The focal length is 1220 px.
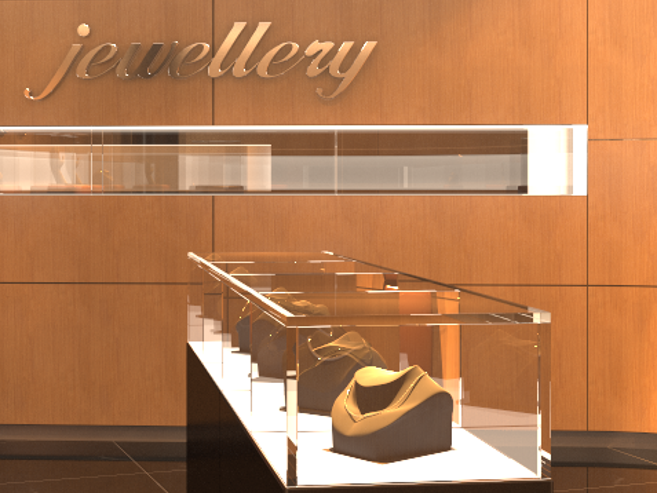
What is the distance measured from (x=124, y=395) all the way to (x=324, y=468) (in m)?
4.58

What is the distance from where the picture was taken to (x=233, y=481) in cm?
356

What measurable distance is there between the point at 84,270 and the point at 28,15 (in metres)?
1.53

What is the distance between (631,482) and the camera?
6381 mm

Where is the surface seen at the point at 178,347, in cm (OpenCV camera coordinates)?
(-88, 59, 710)

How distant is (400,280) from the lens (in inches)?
145

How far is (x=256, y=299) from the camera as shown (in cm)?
312

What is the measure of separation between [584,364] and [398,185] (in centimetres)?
147

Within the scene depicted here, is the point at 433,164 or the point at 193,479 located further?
the point at 433,164

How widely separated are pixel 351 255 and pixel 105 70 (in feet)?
5.85

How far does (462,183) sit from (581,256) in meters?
0.80

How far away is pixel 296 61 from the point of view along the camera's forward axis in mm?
7029

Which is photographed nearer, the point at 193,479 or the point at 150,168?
the point at 193,479

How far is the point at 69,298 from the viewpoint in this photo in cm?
708

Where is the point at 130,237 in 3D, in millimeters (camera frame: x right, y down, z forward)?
(-1156, -52, 7066)

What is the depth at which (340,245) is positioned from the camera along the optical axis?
23.2ft

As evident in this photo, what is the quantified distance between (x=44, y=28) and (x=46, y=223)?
1.15 metres

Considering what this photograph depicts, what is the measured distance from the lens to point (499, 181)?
7.09 meters

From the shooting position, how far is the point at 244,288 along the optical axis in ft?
11.0

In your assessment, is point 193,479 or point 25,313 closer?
point 193,479

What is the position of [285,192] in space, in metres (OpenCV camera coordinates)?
(-0.25, -0.32, 7.07)
